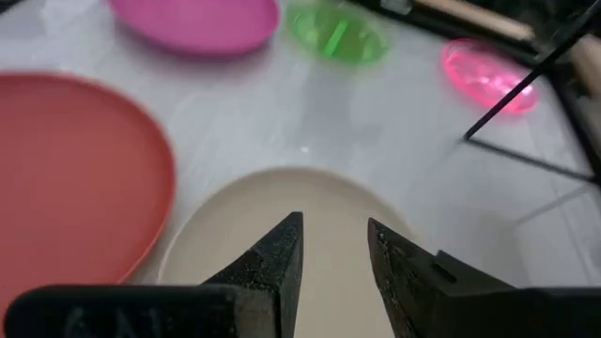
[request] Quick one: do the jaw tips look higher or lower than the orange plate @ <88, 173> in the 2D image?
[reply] Lower
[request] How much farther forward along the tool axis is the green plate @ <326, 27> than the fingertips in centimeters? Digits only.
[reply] 37.9
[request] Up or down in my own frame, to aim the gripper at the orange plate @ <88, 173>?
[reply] down
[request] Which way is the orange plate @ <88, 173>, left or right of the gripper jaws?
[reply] left
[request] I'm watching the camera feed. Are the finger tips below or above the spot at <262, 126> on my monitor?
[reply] Below
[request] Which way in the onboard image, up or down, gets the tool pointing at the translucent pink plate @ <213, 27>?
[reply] up
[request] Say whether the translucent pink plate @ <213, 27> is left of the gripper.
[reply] Yes
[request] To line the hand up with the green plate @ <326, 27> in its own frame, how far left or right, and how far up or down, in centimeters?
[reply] right 2.3 / up 9.4
